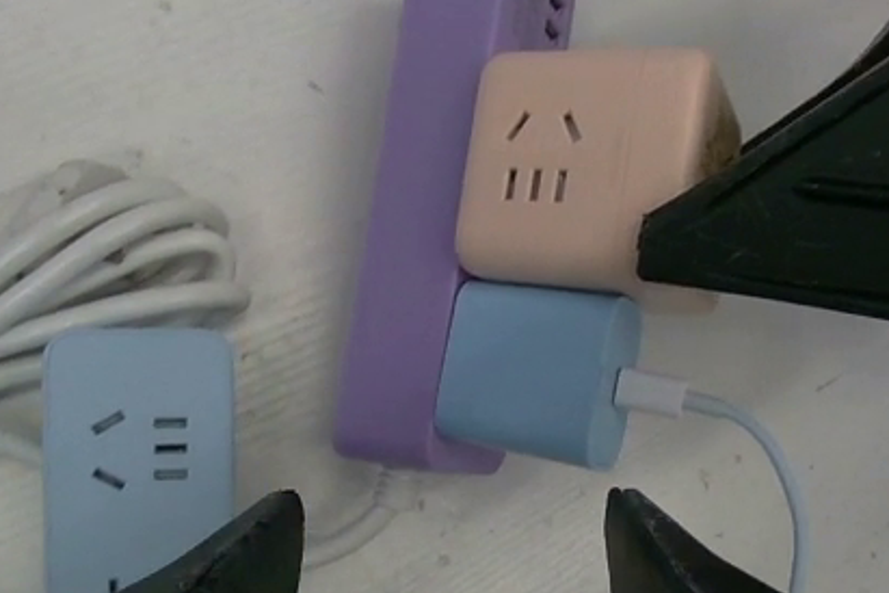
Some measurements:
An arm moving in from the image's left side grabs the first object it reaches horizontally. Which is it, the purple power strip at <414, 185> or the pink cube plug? The purple power strip.
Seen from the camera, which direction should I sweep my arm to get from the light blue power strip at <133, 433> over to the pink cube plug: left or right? Right.
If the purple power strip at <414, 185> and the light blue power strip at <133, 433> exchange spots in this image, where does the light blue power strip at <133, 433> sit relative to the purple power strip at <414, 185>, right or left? Right.
